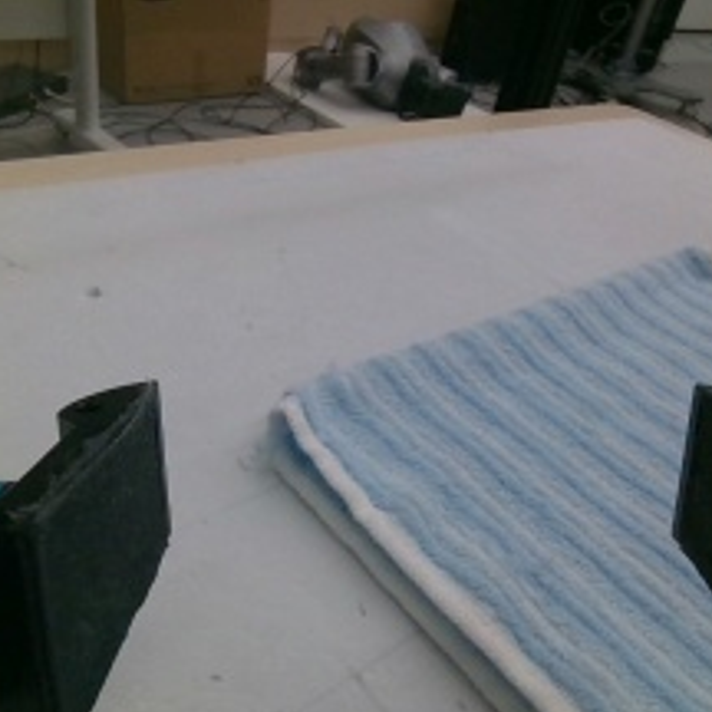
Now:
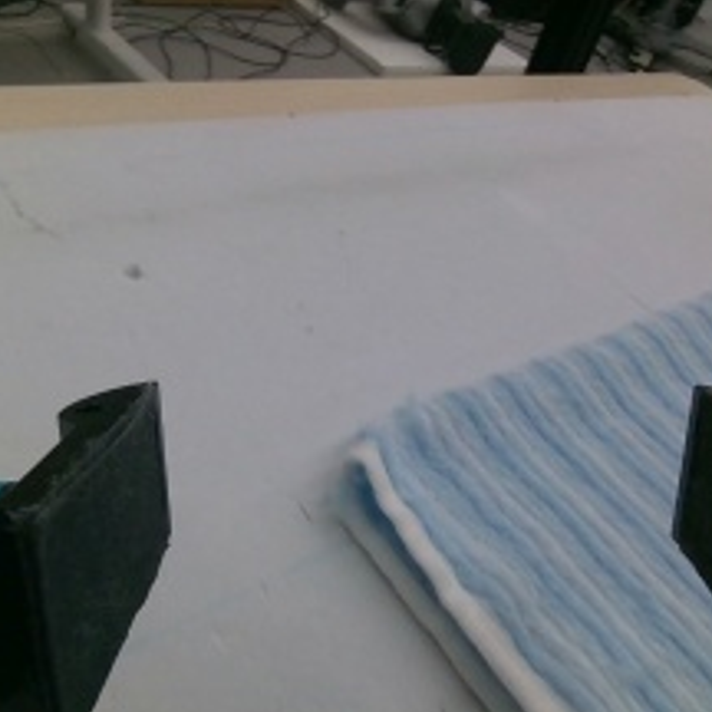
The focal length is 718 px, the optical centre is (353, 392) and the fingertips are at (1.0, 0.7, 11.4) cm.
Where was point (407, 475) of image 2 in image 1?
[328, 426]
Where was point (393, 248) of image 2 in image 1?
[327, 257]
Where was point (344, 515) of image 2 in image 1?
[275, 463]
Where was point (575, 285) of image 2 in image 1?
[493, 273]
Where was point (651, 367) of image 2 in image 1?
[560, 332]
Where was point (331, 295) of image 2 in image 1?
[268, 296]
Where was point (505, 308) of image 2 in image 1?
[426, 294]
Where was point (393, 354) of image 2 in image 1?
[320, 335]
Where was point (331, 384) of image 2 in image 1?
[263, 362]
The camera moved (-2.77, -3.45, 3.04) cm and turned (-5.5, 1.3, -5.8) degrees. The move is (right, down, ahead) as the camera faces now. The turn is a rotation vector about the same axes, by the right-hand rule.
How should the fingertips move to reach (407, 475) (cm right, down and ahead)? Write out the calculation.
In image 1: (328, 426)
Lens distortion: small
Without the rotation = (328, 426) rotated by (5.5, -1.3, 5.8) degrees = (312, 354)
Parallax in y = 354 - 475 = -121 px
Pixels from centre = 354 - 392 = -38 px
Depth = (focal length * move down - pixels from centre * move ahead) / parallax = (718 * (-3.45) - (-38) * 3.04) / (-121) = (-2477.1 - (-115.52)) / (-121) = -2361.58 / (-121) = 19.5 cm
Right of the camera = (x - centre x) * depth / focal length = (407 - 353) * 19.5 / 718 = 1.5 cm
Down from the camera = (y - centre y) * depth / focal length = (475 - 392) * 19.5 / 718 = 2.3 cm
From the fingertips = (right, down, depth) - fingertips = (1.5, 2.3, 19.5) - (1.0, 0.7, 11.4) = (0.5, 1.6, 8.1) cm
Between the fingers? no
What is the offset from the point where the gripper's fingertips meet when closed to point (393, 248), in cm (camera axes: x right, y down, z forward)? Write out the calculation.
In image 1: (327, 257)
Lens distortion: small
Without the rotation = (327, 257) rotated by (5.5, -1.3, 5.8) degrees = (328, 181)
Parallax in y = 181 - 248 = -67 px
Pixels from centre = 181 - 392 = -211 px
Depth = (focal length * move down - pixels from centre * move ahead) / parallax = (718 * (-3.45) - (-211) * 3.04) / (-67) = (-2477.1 - (-641.44)) / (-67) = -1835.66 / (-67) = 27.4 cm
Right of the camera = (x - centre x) * depth / focal length = (393 - 353) * 27.4 / 718 = 1.5 cm
Down from the camera = (y - centre y) * depth / focal length = (248 - 392) * 27.4 / 718 = -5.5 cm
From the fingertips = (right, down, depth) - fingertips = (1.5, -5.5, 27.4) - (1.0, 0.7, 11.4) = (0.5, -6.2, 16.0) cm
Between the fingers? no
